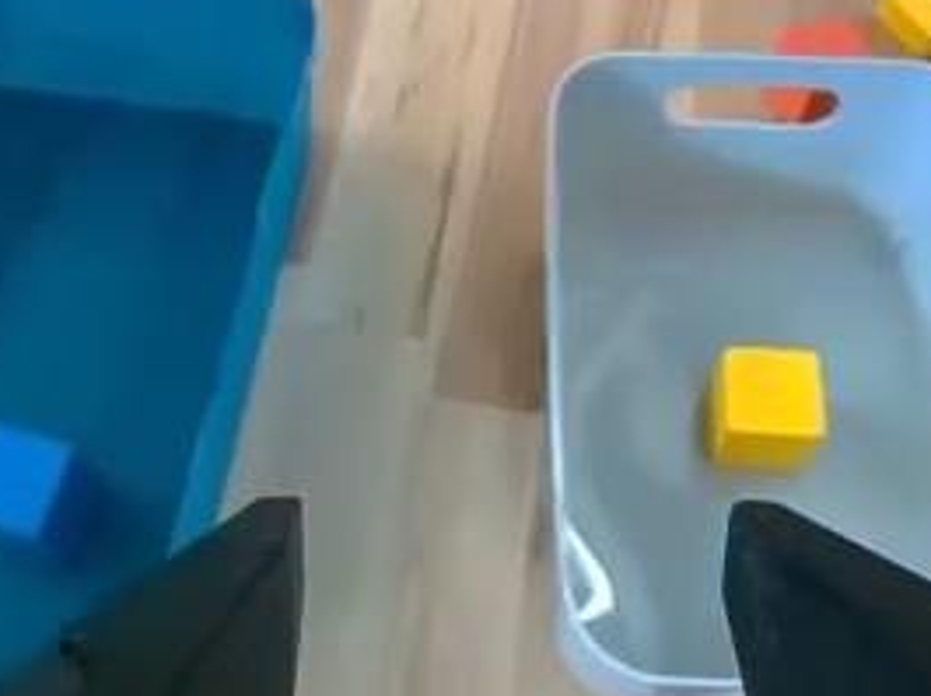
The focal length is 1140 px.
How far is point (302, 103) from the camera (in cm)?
37.7
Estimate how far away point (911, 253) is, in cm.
39.8
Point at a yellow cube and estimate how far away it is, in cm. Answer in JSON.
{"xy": [768, 403], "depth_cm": 35.6}
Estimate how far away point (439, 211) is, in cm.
42.5
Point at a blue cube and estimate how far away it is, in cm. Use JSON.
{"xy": [22, 480], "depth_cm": 34.0}
